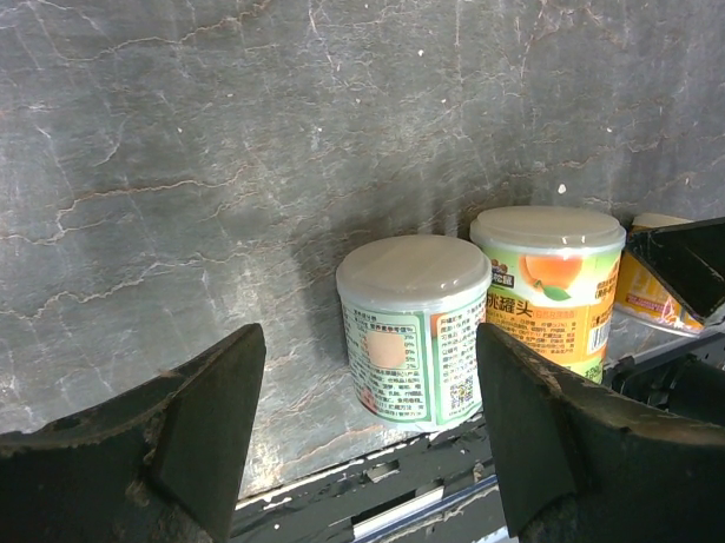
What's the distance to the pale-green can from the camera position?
The depth of the pale-green can is 7 in.
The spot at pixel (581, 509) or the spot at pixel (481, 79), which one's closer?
Of the two, the spot at pixel (481, 79) and the spot at pixel (581, 509), the one nearest the camera is the spot at pixel (581, 509).
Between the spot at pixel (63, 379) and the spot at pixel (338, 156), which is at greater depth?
In terms of distance to the camera, between the spot at pixel (63, 379) and the spot at pixel (338, 156) the larger belongs to the spot at pixel (338, 156).
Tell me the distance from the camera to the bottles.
I can't see the bottles here.
